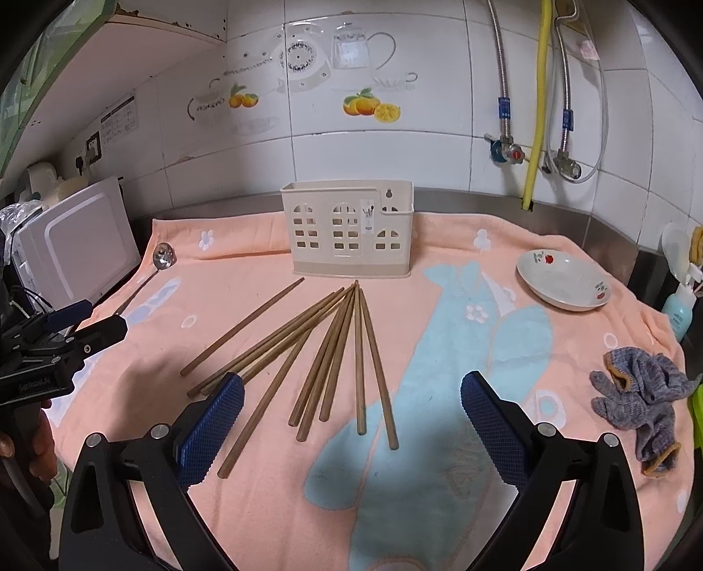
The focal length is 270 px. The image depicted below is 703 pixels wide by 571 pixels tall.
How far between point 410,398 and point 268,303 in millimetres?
235

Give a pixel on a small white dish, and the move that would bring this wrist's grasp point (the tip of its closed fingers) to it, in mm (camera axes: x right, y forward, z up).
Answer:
(563, 281), offset (371, 237, 67)

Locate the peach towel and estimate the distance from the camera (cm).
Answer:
(440,395), 23.6 cm

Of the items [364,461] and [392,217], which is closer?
[364,461]

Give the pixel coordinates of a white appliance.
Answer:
[79,246]

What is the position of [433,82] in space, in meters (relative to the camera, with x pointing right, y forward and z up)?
(0.144, 0.339, 0.373)

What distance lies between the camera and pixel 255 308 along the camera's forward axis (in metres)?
0.365

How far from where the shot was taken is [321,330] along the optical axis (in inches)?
12.79

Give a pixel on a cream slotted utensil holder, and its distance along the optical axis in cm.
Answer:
[349,231], 38.1 cm

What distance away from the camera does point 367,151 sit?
43.2cm

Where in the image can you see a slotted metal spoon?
(161, 259)

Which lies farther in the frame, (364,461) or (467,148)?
(467,148)

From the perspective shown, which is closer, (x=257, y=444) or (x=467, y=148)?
(x=257, y=444)

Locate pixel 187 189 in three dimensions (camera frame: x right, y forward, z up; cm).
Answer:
(-37.1, 49.9, 24.8)

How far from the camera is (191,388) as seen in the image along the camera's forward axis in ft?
0.816

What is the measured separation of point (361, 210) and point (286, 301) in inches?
6.52

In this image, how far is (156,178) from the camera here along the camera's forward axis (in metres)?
0.482

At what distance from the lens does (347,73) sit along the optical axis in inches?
13.69

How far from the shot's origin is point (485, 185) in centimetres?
43.4

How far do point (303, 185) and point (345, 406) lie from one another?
339 mm

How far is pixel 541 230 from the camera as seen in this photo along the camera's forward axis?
0.432m

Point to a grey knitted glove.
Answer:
[646,393]

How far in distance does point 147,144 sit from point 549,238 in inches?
35.73
